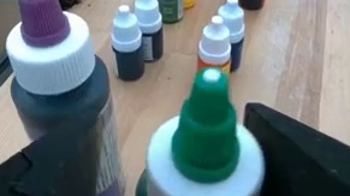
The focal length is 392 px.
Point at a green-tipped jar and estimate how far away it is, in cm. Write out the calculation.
Pixel: (205, 176)
Endpoints: (145, 169), (262, 165)
Span in pixels = sqrt((262 - 145)^2 + (169 - 165)^2) = 117 px
Actual span ≈ 2.7 cm
Distance = focal length * actual span / span in pixels = 392 * 2.7 / 117 = 9.0 cm
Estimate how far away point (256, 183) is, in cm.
8.9
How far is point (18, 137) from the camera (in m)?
0.216
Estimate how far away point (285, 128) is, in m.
0.085
